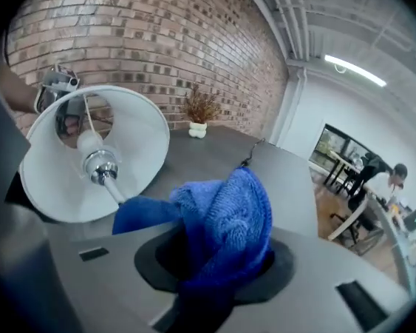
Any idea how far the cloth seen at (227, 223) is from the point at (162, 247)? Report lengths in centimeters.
4.7 cm.
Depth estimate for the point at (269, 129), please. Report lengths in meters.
2.816 m.
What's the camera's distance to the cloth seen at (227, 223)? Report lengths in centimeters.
7.0 cm.
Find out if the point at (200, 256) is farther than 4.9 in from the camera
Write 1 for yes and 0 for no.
0
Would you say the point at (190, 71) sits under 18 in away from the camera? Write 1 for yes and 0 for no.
0
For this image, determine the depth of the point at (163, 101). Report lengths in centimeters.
62.5 cm.
